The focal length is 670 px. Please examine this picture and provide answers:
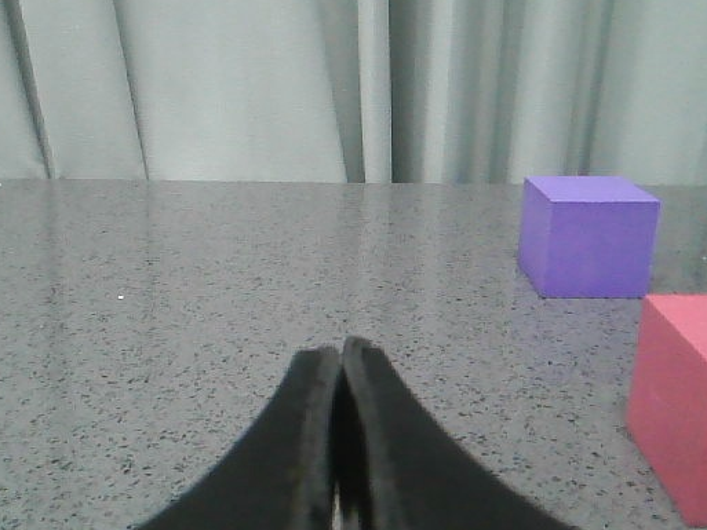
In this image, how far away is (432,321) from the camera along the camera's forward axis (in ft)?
1.23

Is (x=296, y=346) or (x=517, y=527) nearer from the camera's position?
(x=517, y=527)

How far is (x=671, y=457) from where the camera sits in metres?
0.24

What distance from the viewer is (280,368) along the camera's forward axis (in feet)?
1.07

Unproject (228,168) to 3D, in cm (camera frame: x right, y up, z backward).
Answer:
(-12.4, 9.5, -65.9)

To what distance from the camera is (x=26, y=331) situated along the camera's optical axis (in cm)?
36.0

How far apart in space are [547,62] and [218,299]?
0.40 metres

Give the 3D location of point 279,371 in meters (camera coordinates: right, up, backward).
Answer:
(-0.035, -0.050, -0.323)

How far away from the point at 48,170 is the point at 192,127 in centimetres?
15.3

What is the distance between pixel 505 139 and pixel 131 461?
1.686 ft

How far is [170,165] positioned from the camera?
2.166 ft

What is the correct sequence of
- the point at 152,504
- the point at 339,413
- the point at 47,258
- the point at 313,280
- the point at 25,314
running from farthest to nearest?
the point at 47,258 → the point at 313,280 → the point at 25,314 → the point at 152,504 → the point at 339,413

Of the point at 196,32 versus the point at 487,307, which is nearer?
the point at 487,307

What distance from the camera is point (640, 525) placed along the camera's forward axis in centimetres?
23.3

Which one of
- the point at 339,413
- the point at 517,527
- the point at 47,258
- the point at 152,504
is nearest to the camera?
the point at 517,527

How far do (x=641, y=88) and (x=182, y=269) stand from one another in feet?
1.50

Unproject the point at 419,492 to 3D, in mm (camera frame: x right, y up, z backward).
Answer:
(7, -24, -73)

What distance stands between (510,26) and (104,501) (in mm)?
547

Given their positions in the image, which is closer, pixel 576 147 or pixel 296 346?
pixel 296 346

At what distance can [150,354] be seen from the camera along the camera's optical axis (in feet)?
1.11

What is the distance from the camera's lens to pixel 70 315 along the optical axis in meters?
0.38

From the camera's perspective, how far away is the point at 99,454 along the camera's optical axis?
0.867ft

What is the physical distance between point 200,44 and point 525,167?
0.33m
